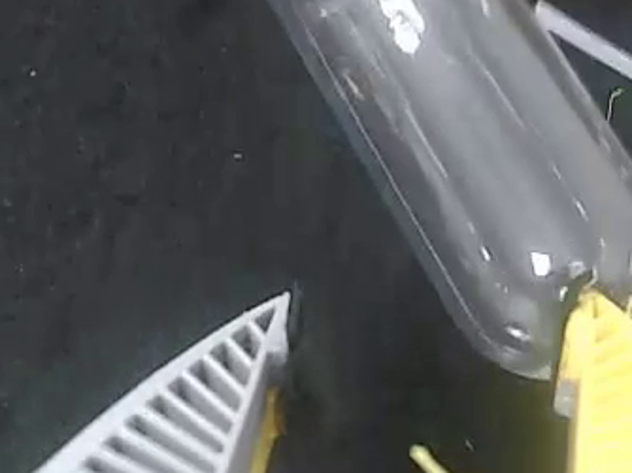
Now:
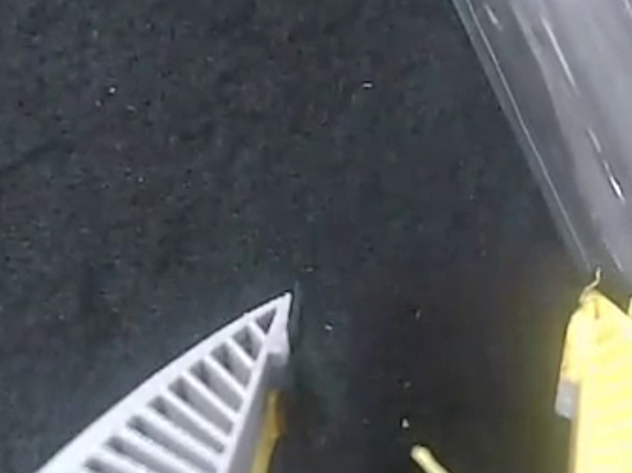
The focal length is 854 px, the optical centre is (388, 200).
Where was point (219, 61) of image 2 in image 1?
[92, 147]
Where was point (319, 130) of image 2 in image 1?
[196, 204]
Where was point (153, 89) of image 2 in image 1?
[28, 182]
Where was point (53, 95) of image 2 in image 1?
out of view
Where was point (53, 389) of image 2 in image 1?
out of view
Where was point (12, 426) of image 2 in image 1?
out of view
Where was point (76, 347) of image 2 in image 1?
out of view
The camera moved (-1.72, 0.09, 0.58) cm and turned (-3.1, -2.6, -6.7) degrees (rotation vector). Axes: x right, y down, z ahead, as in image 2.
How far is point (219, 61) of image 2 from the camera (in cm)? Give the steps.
Same point in image 1: (92, 147)
Lens distortion: small
Corrected for the turn = (92, 147) rotated by (3.1, 2.6, 6.7) degrees = (144, 70)
Shift in x = 144 - 219 = -75 px
Pixels from centre = 144 - 388 = -244 px
Depth = (focal length * move right - pixels from centre * move ahead) / shift = (854 * (-1.72) - (-244) * 0.58) / (-75) = (-1468.88 - (-141.52)) / (-75) = -1327.36 / (-75) = 17.7 cm
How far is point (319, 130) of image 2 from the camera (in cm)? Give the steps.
Same point in image 1: (196, 204)
Lens distortion: small
Corrected for the turn = (196, 204) rotated by (3.1, 2.6, 6.7) degrees = (239, 138)
Shift in x = 239 - 319 = -80 px
Pixels from centre = 239 - 388 = -149 px
Depth = (focal length * move right - pixels from centre * move ahead) / shift = (854 * (-1.72) - (-149) * 0.58) / (-80) = (-1468.88 - (-86.42)) / (-80) = -1382.46 / (-80) = 17.3 cm
